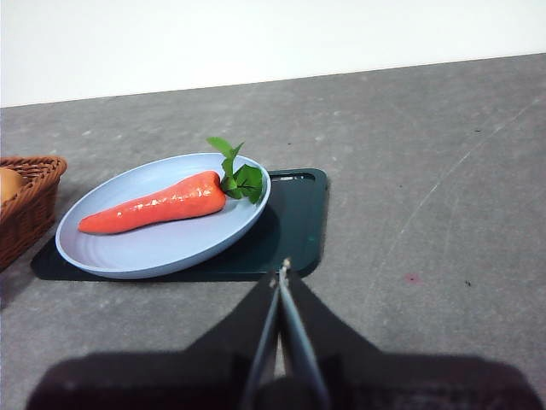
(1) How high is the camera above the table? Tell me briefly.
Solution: The lens's height over the table is 0.217 meters.
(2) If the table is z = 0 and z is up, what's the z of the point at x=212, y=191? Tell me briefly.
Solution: Measured up from the table, the point at x=212, y=191 is at 0.037 meters.
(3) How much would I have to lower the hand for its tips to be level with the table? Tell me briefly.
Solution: The tool tip's height over the table is 0.125 meters.
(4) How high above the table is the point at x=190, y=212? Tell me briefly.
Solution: Measured up from the table, the point at x=190, y=212 is at 0.022 meters.
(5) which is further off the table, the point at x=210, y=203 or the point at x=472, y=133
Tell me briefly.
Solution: Of the point at x=210, y=203 and the point at x=472, y=133, the point at x=210, y=203 is higher.
